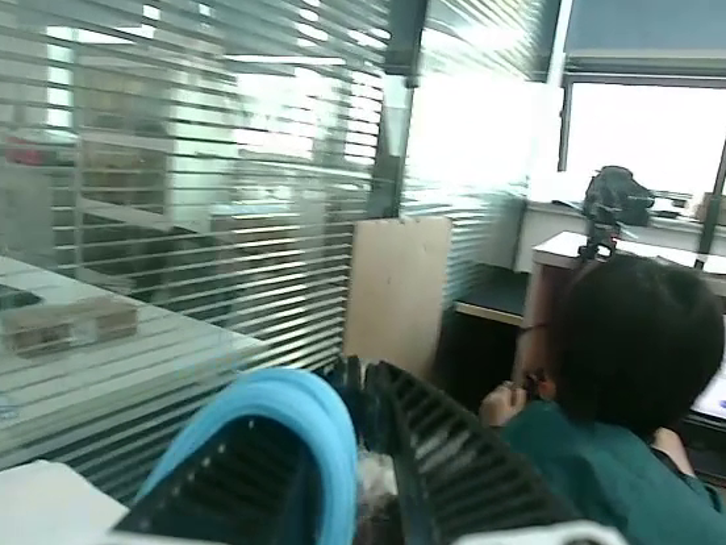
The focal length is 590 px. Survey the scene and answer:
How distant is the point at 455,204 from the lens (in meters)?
1.565

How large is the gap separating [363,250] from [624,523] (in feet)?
2.388

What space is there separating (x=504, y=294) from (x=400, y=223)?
1.906 feet

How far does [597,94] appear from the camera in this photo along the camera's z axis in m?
2.025

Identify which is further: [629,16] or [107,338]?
[629,16]

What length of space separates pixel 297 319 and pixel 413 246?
0.403 metres

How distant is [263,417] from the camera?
109 millimetres

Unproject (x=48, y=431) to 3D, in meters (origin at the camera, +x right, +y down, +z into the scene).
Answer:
(-0.389, 0.197, 0.758)

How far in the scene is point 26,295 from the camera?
0.721 m

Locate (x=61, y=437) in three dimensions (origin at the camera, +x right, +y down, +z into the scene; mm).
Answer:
(-379, 208, 768)

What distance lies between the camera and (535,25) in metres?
1.819

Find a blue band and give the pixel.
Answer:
(316,406)

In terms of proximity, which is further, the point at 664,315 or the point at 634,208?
the point at 634,208

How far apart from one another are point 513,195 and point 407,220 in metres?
0.690

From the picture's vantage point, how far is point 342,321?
1.219m

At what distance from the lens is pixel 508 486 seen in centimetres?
9.1

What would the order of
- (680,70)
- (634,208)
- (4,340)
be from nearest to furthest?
(4,340) < (634,208) < (680,70)

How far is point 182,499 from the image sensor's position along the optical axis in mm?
89
